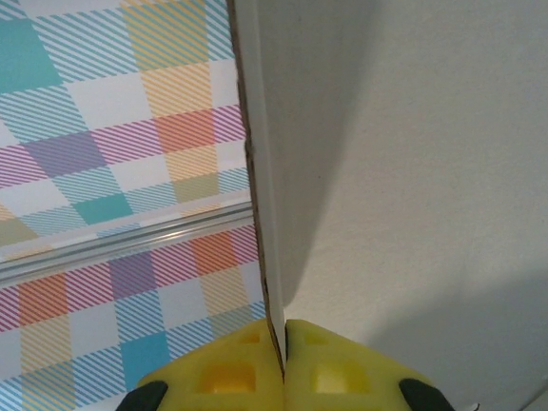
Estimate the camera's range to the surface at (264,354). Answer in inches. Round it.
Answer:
Approximately 3 inches.
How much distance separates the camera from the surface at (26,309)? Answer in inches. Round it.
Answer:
Approximately 29 inches.
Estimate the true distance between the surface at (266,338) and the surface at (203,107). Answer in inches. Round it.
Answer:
Approximately 20 inches.
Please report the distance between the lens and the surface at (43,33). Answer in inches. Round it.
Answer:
Approximately 15 inches.
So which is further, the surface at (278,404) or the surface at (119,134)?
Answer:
The surface at (119,134).
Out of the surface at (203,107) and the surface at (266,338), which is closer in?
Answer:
The surface at (266,338).
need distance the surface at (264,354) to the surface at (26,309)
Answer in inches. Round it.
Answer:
Approximately 33 inches.
